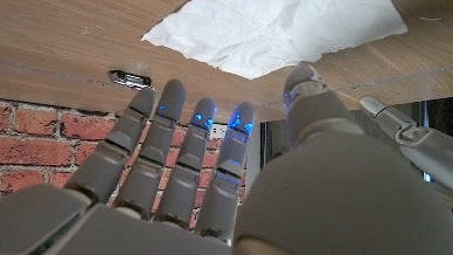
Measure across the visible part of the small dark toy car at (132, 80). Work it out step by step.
Real size ≈ 6.7 cm
Opposite edges: (109, 75), (151, 85)
Apparent size = sqrt((151 - 109)^2 + (85 - 75)^2) = 43 px
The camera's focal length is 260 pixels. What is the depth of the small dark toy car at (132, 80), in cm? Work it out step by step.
Depth = focal length * real size / apparent size = 260 * 6.7 / 43 = 40.5 cm
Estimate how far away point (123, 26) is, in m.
0.27
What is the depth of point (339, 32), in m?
0.27
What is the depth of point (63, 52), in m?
0.33
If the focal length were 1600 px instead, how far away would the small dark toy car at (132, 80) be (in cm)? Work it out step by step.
Depth = focal length * real size / apparent size = 1600 * 6.7 / 43 = 249.3 cm
